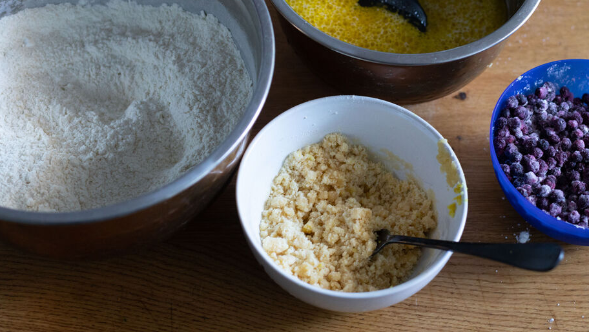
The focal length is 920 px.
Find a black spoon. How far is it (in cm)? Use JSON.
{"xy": [485, 250], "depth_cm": 51.1}
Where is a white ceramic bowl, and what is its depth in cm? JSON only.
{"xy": [385, 146], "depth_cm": 59.2}
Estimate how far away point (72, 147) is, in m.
0.588
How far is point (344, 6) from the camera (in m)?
0.663
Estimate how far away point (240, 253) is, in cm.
58.4
